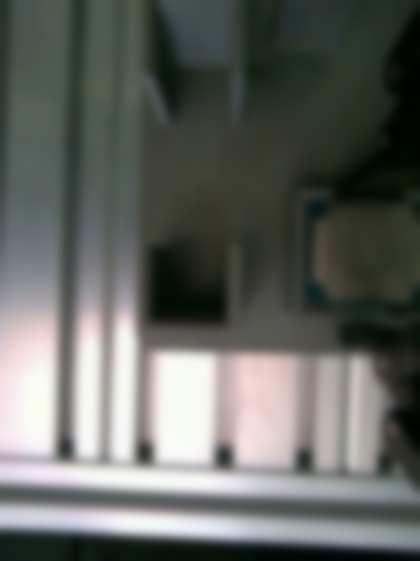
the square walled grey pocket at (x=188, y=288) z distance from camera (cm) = 16
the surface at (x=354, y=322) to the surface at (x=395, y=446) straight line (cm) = 6
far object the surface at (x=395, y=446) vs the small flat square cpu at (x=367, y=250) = small flat square cpu at (x=367, y=250)
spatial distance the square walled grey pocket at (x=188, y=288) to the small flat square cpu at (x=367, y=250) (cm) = 8
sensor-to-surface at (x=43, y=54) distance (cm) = 17
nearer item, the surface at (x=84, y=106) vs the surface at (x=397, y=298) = surface at (x=397, y=298)
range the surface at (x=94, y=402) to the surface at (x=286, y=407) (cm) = 10
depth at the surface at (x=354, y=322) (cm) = 15
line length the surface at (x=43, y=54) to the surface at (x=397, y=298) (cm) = 20
